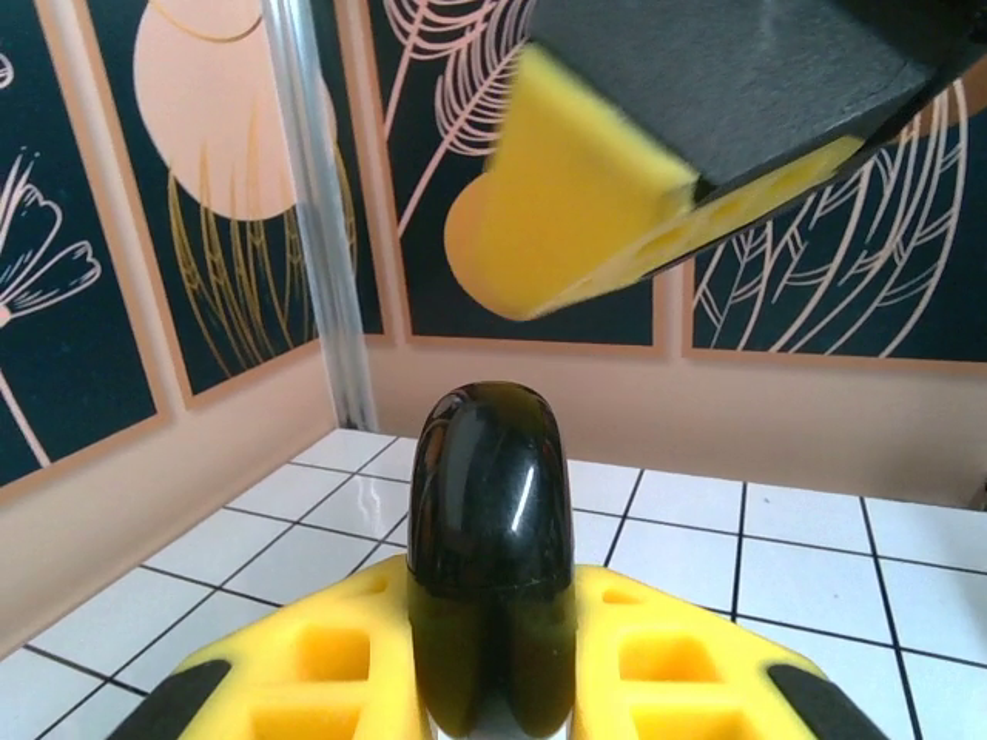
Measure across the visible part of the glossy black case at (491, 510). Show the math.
Physical span ≈ 3.8 cm
Edges: (491, 383), (491, 686)
Span in pixels = 686 - 383 = 303 px
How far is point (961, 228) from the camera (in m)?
0.522
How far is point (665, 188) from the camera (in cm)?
8.1
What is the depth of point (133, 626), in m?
0.475
